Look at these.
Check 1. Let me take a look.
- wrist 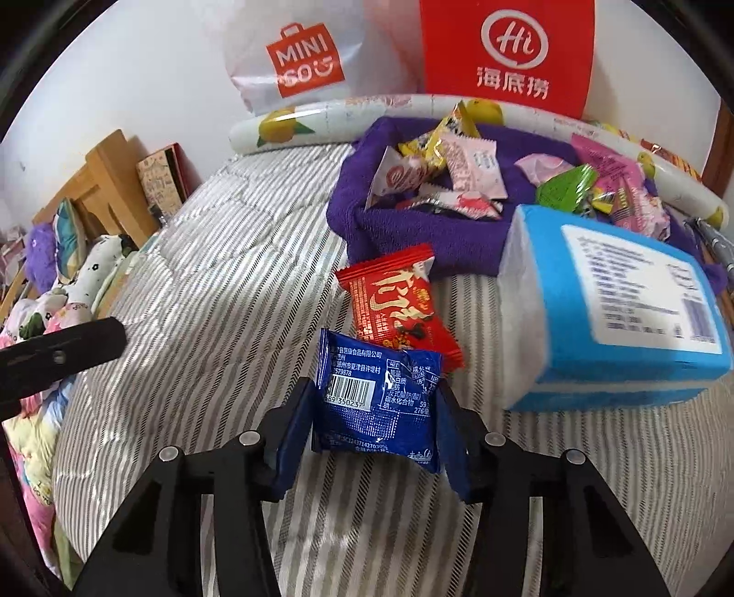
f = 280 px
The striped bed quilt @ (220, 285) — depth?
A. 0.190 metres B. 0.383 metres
A
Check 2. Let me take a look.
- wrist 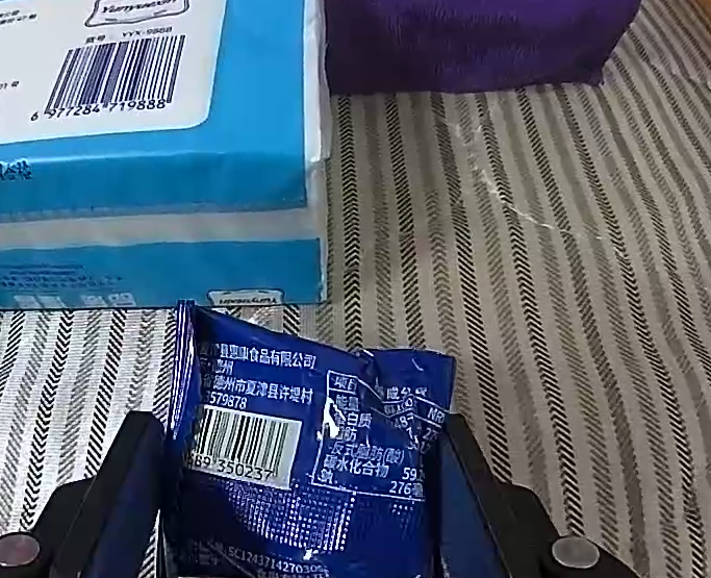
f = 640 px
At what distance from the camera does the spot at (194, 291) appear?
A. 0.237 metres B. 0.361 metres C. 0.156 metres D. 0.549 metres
C
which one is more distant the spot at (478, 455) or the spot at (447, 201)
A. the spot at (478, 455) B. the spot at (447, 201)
B
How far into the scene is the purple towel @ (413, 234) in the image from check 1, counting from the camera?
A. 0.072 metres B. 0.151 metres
B
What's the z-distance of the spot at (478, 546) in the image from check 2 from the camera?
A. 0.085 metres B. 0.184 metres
A
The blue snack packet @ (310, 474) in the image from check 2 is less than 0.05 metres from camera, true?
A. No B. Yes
A
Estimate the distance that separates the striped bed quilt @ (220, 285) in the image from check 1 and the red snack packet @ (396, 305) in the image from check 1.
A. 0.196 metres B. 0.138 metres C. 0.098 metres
B
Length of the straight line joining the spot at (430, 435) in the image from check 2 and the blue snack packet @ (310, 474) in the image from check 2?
0.021 metres
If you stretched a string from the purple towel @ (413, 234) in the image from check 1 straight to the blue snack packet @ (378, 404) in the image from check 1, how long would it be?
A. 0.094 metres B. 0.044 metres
A
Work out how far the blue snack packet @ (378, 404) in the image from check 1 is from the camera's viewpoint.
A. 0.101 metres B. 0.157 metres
A
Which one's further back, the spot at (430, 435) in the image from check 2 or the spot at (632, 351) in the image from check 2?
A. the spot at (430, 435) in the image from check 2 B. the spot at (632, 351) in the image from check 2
B
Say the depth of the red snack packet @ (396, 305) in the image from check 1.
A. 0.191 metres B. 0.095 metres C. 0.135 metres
C
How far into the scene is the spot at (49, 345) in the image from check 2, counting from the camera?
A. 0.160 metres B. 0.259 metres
A
